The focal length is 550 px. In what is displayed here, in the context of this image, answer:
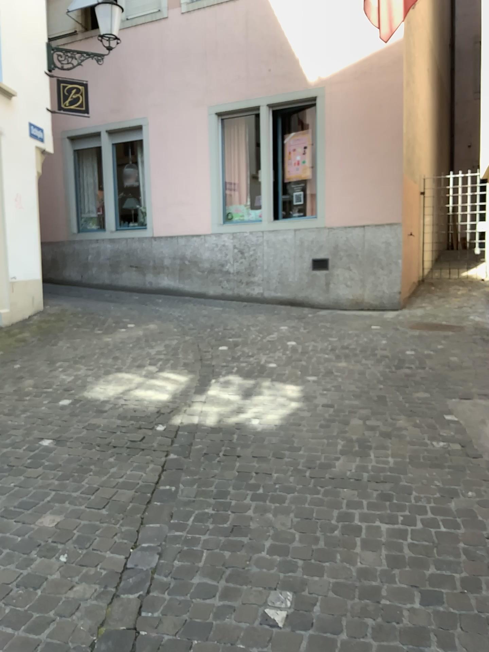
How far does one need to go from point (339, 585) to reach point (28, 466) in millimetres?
1933

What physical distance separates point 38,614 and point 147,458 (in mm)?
1300

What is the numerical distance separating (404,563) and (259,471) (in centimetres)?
104

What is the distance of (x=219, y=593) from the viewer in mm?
2074

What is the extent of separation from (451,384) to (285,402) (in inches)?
55.4

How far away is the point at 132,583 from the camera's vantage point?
215 cm

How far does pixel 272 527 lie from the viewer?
249 centimetres

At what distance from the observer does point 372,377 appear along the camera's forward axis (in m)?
4.71

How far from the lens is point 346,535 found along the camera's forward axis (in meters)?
2.40

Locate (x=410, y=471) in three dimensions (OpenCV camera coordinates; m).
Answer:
(0.89, 0.80, 2.96)

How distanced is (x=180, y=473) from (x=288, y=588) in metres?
1.12

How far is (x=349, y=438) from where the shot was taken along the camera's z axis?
3445mm

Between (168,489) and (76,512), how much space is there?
47 cm

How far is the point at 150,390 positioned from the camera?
453 cm

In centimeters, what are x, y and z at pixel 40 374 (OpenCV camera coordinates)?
(-185, 45, 495)

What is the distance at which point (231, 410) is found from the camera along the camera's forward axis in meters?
4.05

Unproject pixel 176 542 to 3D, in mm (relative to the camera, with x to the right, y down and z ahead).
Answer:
(-307, 962, 2412)

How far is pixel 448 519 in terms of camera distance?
8.14ft
